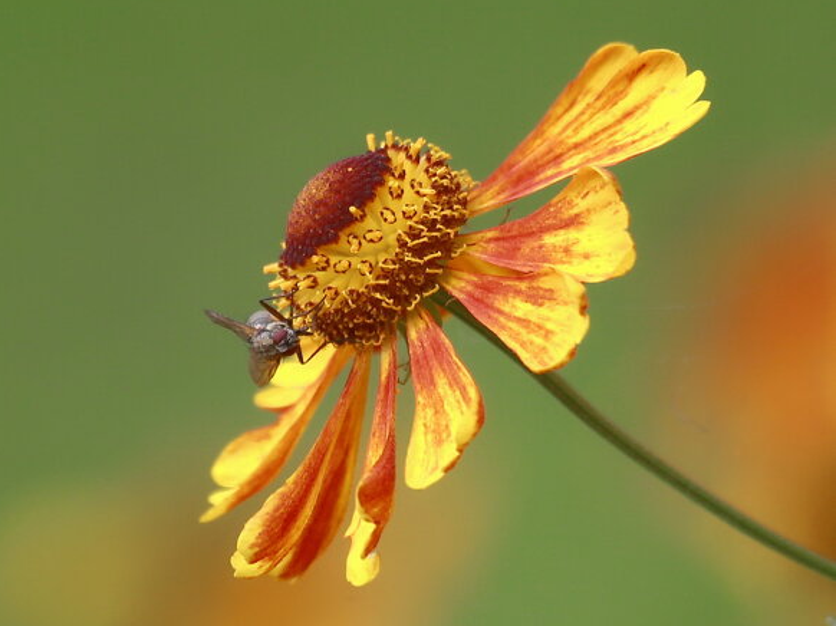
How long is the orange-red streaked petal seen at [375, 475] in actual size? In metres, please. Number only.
0.016
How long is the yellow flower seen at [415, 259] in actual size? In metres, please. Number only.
0.047
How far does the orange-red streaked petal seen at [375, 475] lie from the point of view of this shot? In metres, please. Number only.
0.139
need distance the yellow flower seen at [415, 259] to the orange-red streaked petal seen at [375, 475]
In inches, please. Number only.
0.8
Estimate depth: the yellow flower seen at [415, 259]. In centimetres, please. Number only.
15.2
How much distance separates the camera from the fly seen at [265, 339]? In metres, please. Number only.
0.160
